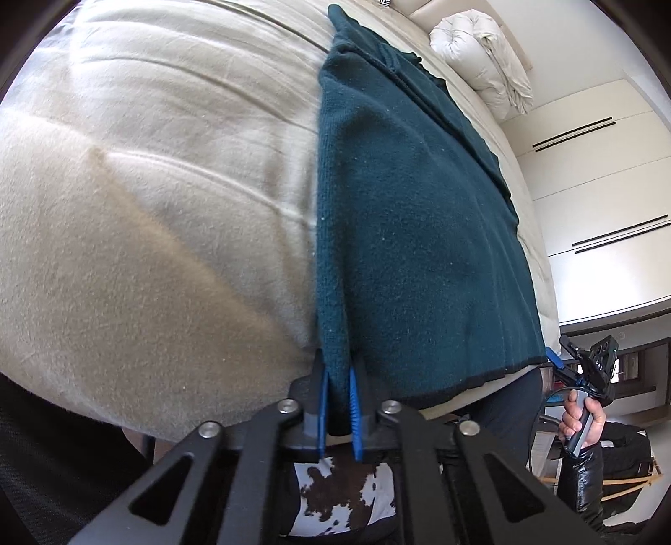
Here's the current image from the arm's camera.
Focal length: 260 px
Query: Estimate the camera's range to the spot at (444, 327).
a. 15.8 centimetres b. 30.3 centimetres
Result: a. 15.8 centimetres
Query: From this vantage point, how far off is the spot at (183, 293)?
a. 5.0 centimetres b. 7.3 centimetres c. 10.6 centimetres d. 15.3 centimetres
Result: b. 7.3 centimetres
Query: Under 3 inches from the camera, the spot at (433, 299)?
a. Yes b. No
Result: b. No
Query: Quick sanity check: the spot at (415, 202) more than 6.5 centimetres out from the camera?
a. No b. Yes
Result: b. Yes
